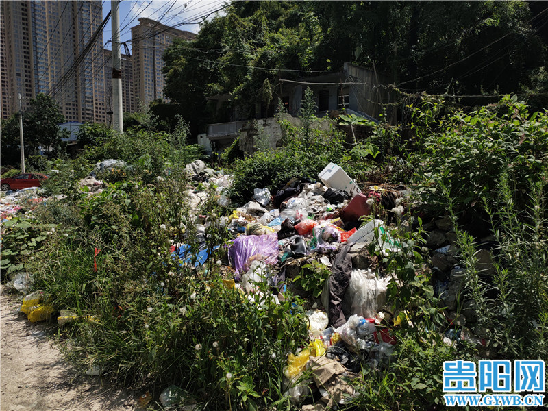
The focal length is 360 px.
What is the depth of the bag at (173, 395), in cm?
246.0
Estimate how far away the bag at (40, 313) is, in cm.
387.0
